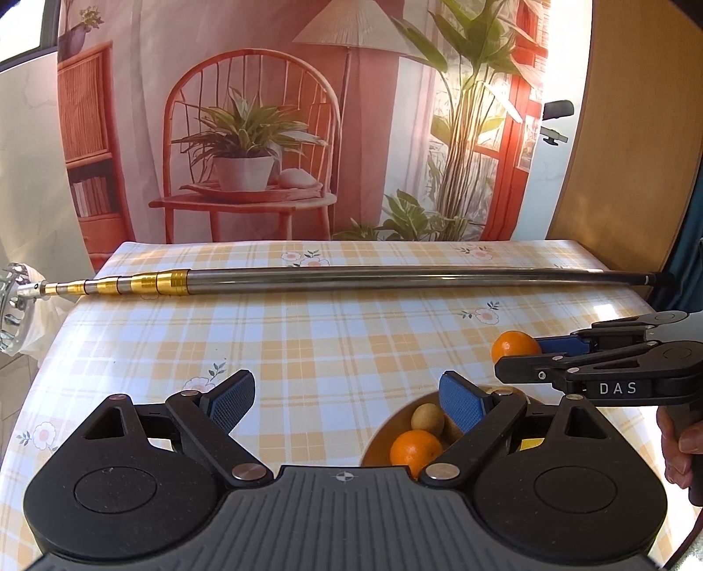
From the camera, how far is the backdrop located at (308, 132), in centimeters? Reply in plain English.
Seen from the camera, the backdrop located at (308, 132) lies at a depth of 65.2 cm.
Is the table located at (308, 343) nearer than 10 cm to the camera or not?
no
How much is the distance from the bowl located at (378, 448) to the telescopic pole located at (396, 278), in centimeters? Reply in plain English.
The bowl located at (378, 448) and the telescopic pole located at (396, 278) sit about 22.0 cm from each other.
